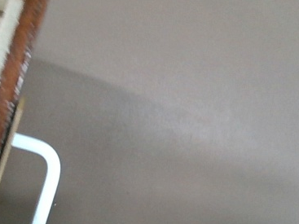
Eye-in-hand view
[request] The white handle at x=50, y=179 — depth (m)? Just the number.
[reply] 0.175
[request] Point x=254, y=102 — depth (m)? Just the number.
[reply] 0.394
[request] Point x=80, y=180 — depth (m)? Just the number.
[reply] 0.325
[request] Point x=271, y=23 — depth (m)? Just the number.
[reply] 0.405
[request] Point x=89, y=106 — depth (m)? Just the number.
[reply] 0.330
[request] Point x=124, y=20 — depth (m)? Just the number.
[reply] 0.345
